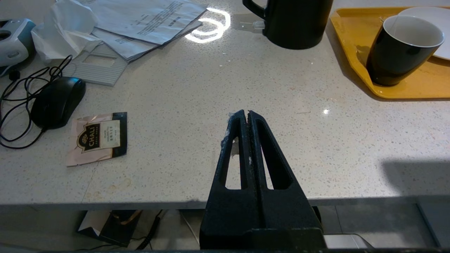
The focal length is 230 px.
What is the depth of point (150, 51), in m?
0.512
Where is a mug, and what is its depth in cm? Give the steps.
Location: (406, 54)
Edge pixels: (379, 29), (418, 67)
Size in pixels = sqrt((418 - 379)^2 + (67 - 29)^2) = 54 px
Real size: about 9.3 cm
Depth = focal length * real size / size in pixels = 230 * 9.3 / 54 = 39.6 cm
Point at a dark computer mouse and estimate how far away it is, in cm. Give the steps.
Location: (58, 98)
Edge pixels: (40, 127), (71, 77)
Size in pixels = sqrt((71 - 40)^2 + (127 - 77)^2) = 59 px
Real size: about 10.7 cm
Depth = focal length * real size / size in pixels = 230 * 10.7 / 59 = 41.7 cm
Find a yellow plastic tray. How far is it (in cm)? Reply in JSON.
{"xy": [357, 22], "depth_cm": 56.7}
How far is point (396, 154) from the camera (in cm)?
36.3
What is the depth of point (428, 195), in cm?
32.8
